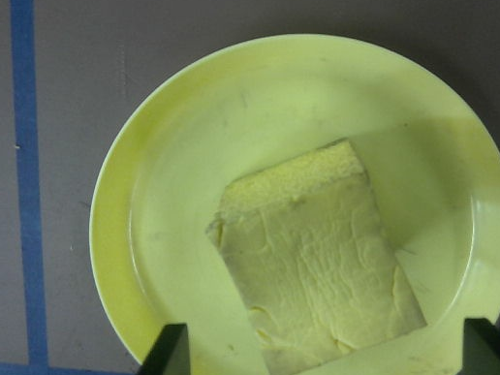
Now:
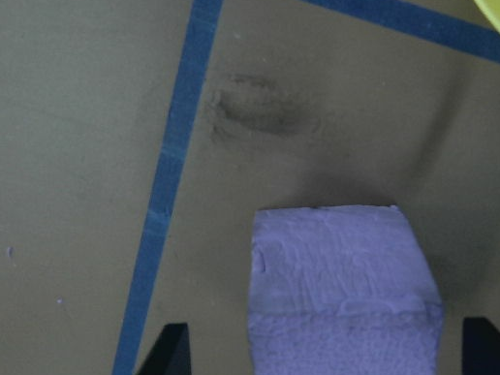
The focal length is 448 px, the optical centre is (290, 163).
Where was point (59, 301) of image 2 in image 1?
out of view
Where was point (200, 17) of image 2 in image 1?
out of view
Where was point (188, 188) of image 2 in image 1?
out of view
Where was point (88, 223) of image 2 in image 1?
out of view
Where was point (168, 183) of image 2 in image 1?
out of view
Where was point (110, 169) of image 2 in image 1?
out of view
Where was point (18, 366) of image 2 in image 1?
out of view
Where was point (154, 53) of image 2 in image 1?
out of view
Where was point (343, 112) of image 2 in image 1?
out of view
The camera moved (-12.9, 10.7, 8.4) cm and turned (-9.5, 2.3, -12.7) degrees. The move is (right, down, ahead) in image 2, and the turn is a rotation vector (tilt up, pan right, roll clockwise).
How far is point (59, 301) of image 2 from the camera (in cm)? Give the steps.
In image 1: out of view, so can't triangulate
Estimated depth ≈ 20.4 cm
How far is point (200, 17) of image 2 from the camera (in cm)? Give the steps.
In image 1: out of view, so can't triangulate
Estimated depth ≈ 15.7 cm
